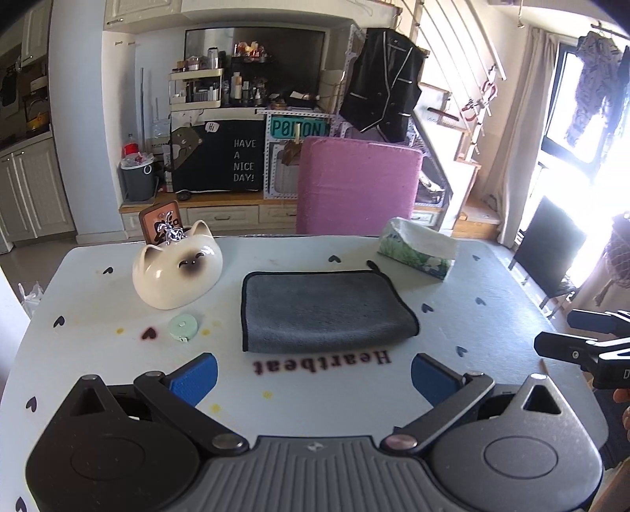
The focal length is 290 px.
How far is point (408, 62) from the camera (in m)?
1.274
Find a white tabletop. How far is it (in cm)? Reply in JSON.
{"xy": [492, 315], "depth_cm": 57.1}
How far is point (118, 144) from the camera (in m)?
1.466
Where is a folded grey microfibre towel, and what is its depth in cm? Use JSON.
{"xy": [325, 311], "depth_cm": 51.2}
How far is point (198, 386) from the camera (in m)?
0.115
